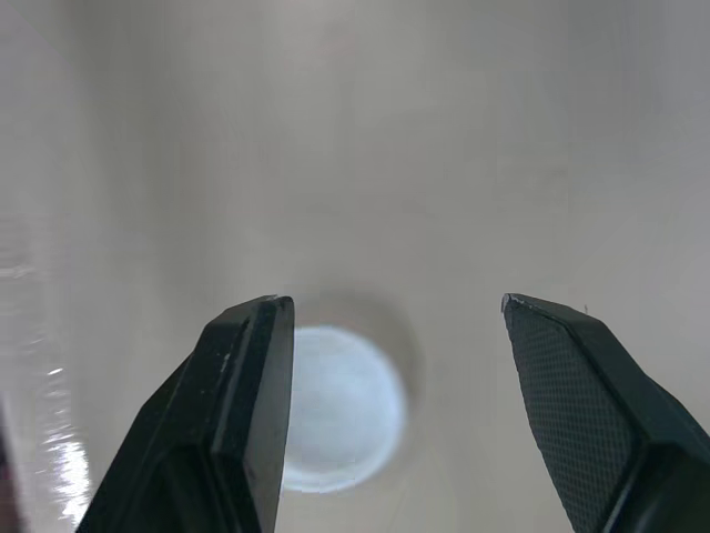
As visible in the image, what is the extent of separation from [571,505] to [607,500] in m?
0.011

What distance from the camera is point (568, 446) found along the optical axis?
0.239 feet

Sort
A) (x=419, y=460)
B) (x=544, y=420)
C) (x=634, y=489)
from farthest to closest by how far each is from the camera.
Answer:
(x=419, y=460)
(x=544, y=420)
(x=634, y=489)

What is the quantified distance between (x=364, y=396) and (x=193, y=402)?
4.97 inches

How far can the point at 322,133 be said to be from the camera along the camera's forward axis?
0.577 feet

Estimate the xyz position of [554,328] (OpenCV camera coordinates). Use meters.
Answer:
(0.035, 0.011, 0.078)

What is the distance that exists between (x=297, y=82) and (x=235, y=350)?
0.138 m

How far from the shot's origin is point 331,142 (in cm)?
17.6

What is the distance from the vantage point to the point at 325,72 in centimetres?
17.4

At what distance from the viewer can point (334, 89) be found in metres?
0.175

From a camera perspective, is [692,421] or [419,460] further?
[419,460]

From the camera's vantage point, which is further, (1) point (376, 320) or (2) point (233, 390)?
(1) point (376, 320)

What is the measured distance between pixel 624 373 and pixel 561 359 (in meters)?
0.011

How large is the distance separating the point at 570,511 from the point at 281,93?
16.5 centimetres

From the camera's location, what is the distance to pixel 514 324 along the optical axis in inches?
3.82

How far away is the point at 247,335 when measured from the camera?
72 millimetres

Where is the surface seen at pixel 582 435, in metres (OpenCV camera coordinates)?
(0.036, 0.027, 0.068)

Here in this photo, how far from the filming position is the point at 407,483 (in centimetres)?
17.4

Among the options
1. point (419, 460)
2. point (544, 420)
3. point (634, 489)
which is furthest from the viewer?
point (419, 460)

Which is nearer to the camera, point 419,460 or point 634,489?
point 634,489

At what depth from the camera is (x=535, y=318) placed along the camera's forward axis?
0.086 metres

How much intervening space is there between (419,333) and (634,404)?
0.117 metres

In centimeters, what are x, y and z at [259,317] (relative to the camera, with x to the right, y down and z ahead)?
(-1.7, 0.9, 7.7)
